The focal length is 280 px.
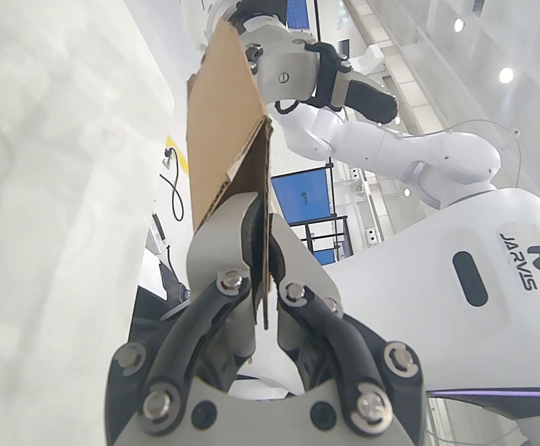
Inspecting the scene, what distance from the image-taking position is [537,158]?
352.0cm

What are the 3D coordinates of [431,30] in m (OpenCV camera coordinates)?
(2.723, -3.240, 4.492)

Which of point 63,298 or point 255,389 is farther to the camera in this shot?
point 255,389

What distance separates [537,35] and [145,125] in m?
4.737

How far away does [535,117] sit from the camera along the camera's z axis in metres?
3.401

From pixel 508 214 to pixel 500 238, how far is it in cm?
4.9

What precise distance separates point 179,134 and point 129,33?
1558 millimetres

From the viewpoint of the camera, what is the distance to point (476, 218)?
0.367 metres

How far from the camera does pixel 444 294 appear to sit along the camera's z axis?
1.154ft

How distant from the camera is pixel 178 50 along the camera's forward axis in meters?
2.158

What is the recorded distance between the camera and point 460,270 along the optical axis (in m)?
0.350

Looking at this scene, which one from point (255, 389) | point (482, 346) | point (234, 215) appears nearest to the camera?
point (234, 215)

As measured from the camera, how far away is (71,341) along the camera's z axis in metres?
0.286

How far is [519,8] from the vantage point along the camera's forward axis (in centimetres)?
310.0

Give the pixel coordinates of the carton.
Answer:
(223,139)

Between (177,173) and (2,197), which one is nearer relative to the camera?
(2,197)

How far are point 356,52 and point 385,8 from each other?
3.116 ft

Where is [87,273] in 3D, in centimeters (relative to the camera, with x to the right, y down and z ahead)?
(-21.5, 6.0, 32.2)
